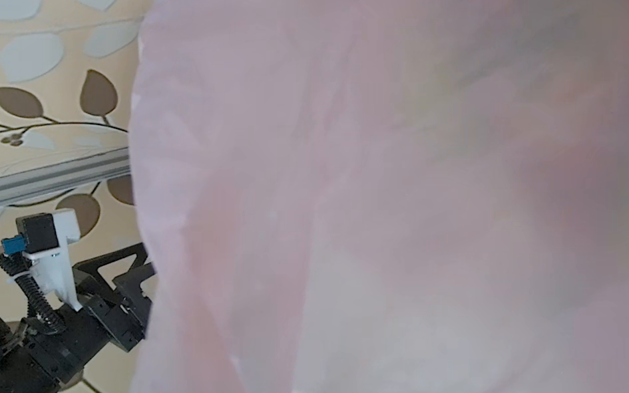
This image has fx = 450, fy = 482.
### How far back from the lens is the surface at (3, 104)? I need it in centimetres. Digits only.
59.2

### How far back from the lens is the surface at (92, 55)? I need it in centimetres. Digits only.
59.5

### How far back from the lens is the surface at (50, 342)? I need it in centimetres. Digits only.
41.7

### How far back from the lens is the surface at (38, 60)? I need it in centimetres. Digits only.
56.1

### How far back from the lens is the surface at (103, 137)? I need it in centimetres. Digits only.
75.9

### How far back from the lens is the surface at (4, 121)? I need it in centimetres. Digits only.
62.1

